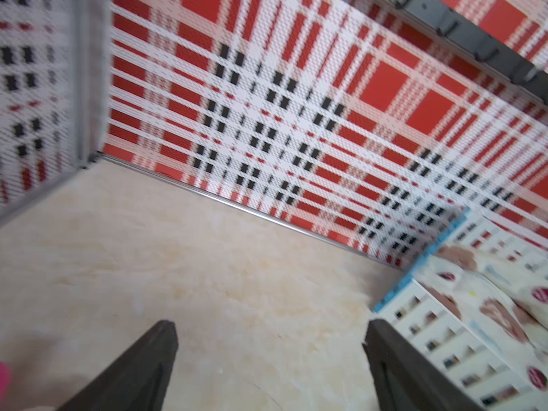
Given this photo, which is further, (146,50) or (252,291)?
(146,50)

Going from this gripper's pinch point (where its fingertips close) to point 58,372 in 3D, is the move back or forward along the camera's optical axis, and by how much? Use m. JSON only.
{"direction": "forward", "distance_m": 0.128}

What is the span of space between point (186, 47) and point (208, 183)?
10.50 inches

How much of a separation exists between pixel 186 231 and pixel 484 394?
0.55m

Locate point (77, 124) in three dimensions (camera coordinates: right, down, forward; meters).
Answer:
(-0.378, -0.146, 0.433)

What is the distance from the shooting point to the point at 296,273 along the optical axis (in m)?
0.46

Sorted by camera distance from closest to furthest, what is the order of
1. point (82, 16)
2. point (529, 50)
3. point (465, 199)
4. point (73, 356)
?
point (73, 356) < point (82, 16) < point (529, 50) < point (465, 199)

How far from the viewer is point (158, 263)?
35.5cm

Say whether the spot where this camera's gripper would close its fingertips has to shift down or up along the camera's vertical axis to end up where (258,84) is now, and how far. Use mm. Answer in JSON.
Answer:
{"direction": "up", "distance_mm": 275}

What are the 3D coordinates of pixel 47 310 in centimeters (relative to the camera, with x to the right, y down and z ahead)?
(-25.7, 11.1, 25.5)

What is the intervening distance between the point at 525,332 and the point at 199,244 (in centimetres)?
65.3

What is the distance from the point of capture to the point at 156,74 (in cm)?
44.6

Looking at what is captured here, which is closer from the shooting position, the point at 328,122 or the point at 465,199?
the point at 328,122

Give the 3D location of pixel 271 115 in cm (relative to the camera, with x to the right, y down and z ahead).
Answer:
(-0.5, -17.8, 48.9)

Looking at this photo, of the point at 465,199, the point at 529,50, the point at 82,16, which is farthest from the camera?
the point at 465,199

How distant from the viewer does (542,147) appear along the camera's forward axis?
507mm

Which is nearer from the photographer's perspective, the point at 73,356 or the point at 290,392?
the point at 73,356

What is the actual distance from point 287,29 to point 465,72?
338 mm

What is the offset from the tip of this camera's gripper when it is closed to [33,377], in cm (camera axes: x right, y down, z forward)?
(-22.7, 10.3, 11.9)

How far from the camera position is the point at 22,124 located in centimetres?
34.4

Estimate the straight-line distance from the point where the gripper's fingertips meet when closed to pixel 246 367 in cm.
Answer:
25.1

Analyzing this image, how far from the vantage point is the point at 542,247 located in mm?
659

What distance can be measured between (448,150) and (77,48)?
744 millimetres

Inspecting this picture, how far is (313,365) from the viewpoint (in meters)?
0.34

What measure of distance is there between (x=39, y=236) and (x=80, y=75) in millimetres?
270

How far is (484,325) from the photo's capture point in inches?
16.25

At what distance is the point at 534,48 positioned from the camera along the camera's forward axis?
0.40 m
